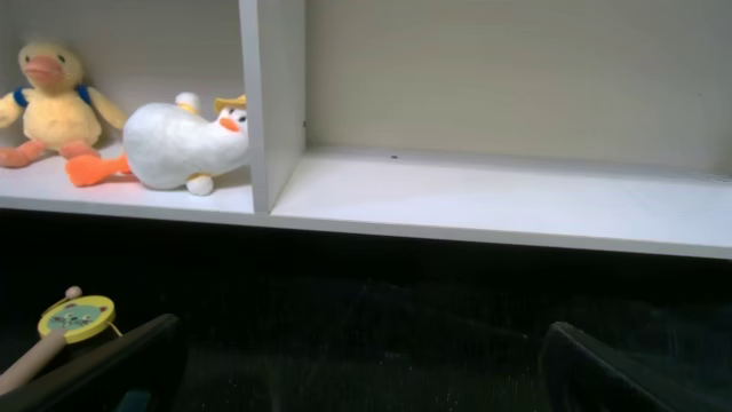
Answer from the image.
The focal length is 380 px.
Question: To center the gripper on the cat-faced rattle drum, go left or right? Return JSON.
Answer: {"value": "left"}

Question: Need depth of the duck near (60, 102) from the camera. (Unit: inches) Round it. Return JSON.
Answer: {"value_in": 15}

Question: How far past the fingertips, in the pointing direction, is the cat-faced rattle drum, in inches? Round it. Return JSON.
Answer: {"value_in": 6}

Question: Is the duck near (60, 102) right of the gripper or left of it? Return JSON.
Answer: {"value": "left"}

